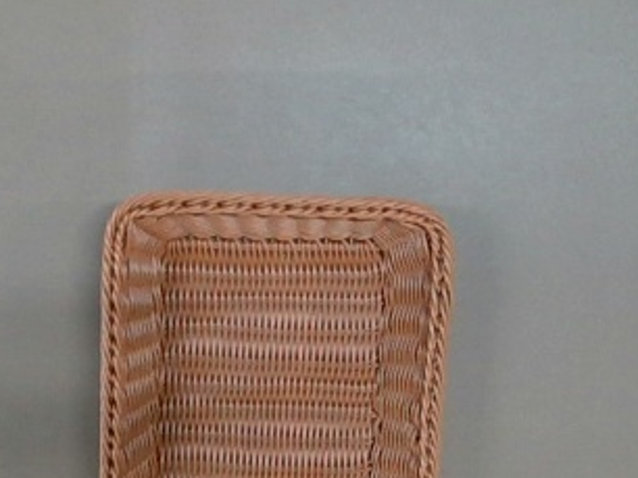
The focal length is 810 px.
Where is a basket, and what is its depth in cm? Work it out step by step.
Position in the image: (276, 324)
Endpoints: (102, 420), (438, 431)
Apparent span = sqrt((438 - 102)^2 + (431 - 420)^2) = 336 px
Real span: about 24.2 cm
Depth = focal length * real span / apparent span = 810 * 24.2 / 336 = 58.3 cm
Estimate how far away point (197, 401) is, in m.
0.63
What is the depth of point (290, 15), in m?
0.60
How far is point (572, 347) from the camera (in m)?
0.63
